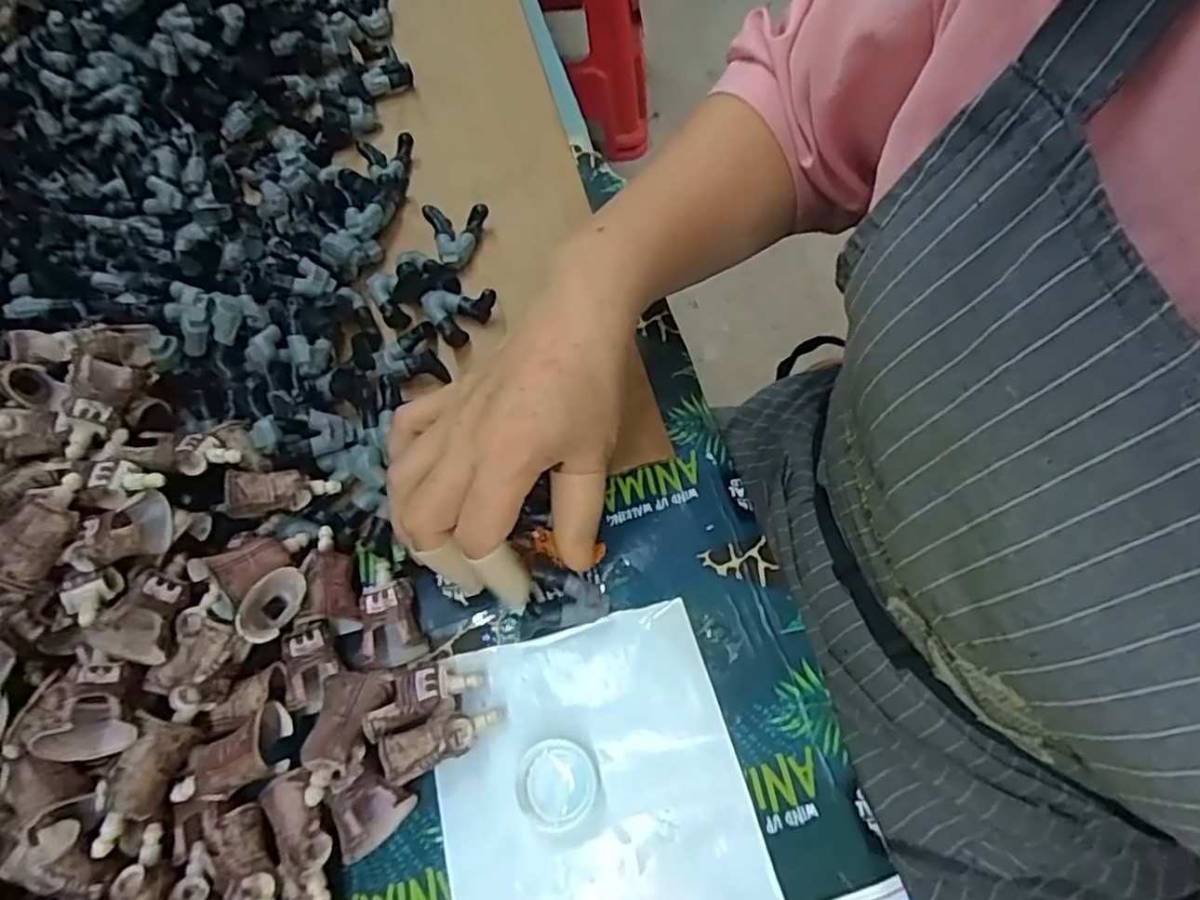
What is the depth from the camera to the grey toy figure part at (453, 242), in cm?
40.5
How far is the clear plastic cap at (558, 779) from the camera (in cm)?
27.1
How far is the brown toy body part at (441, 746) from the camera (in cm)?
27.5
